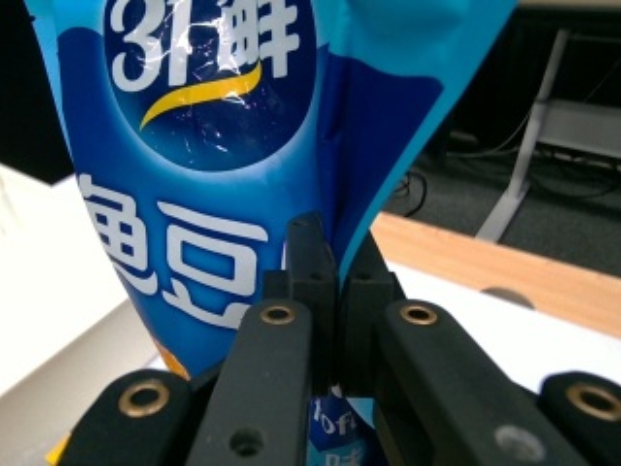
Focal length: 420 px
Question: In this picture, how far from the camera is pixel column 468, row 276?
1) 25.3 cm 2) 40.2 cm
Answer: 2)

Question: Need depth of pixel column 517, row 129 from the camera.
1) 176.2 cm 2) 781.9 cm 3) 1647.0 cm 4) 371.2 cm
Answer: 1)

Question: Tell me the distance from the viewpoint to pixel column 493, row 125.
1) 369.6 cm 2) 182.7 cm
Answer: 2)

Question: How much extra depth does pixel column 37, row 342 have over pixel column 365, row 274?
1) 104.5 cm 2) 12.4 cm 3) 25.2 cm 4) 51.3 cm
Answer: 3)

